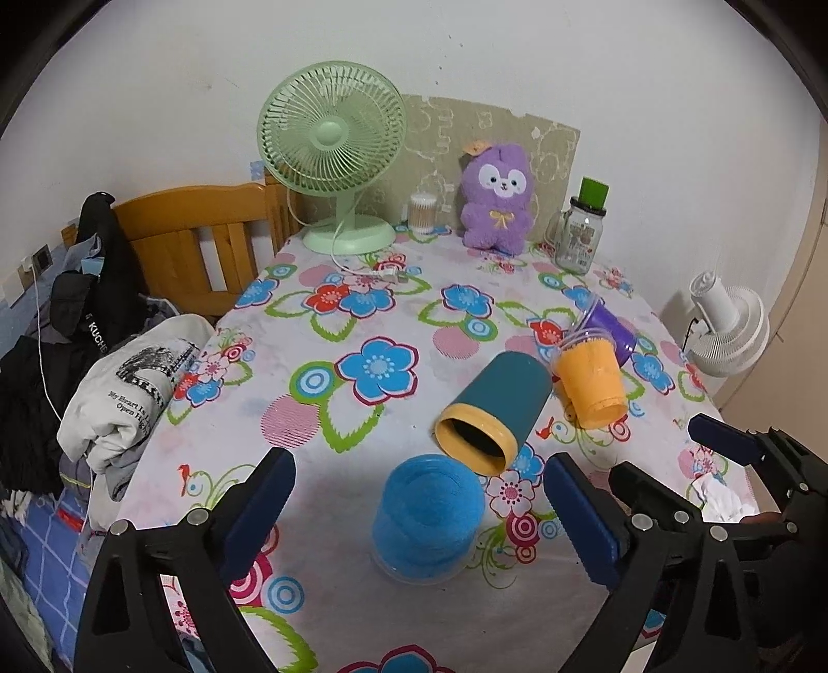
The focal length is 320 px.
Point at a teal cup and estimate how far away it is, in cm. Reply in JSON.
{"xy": [494, 409], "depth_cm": 22.4}
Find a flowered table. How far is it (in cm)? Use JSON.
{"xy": [362, 621], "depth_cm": 15.4}
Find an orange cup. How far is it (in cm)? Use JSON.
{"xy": [592, 380], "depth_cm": 26.4}
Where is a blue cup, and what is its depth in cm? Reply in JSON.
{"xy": [429, 517], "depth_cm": 14.4}
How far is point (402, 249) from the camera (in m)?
0.543
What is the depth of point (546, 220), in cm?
61.4
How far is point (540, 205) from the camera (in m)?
0.592
